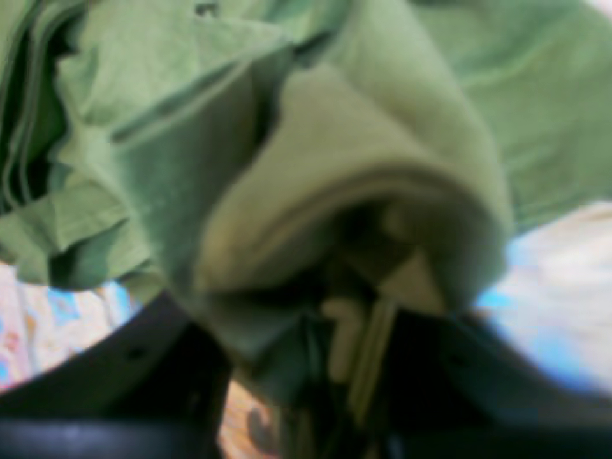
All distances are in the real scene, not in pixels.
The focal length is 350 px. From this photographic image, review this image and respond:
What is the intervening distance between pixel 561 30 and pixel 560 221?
4.9 centimetres

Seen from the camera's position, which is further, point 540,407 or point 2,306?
point 2,306

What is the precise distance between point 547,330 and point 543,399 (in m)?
0.062

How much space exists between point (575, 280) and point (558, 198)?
26 millimetres

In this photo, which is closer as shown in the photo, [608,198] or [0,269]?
[608,198]

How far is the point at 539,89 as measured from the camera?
9.3 centimetres

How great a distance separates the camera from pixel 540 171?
9.2cm

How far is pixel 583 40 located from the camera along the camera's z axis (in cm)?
9.0

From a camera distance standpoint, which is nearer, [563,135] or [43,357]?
[563,135]

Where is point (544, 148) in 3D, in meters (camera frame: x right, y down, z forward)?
(0.061, -0.021, 0.091)

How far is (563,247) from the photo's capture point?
0.100m

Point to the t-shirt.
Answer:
(331,159)

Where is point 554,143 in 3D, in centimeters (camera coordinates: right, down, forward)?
(6.3, -2.2, 9.1)

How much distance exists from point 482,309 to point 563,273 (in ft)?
0.078

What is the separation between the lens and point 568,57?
90mm

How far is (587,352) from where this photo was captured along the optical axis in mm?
98

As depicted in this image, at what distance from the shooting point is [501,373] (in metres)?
0.058

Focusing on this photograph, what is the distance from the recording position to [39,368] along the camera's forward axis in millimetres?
209
